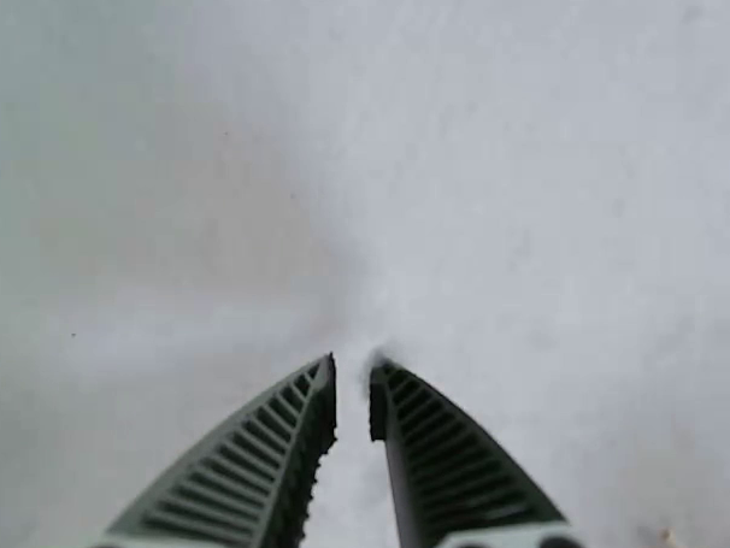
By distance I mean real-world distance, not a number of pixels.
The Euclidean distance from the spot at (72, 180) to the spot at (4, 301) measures 3.6 cm.
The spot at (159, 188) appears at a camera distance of 13.6 cm.
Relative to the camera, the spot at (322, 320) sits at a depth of 14.1 cm.
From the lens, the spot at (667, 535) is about 15.1 cm away.
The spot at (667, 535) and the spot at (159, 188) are 16.6 cm apart.
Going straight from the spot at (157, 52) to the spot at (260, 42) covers 2.5 cm.
